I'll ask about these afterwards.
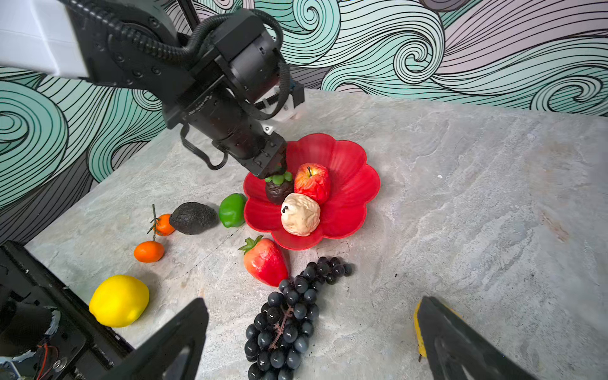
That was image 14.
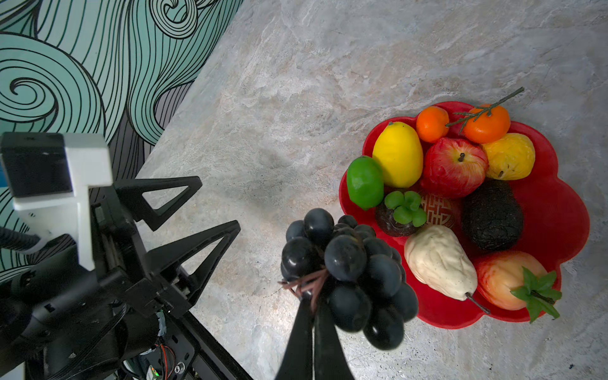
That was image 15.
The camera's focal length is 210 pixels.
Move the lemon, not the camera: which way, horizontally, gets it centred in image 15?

left

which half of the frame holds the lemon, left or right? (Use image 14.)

left

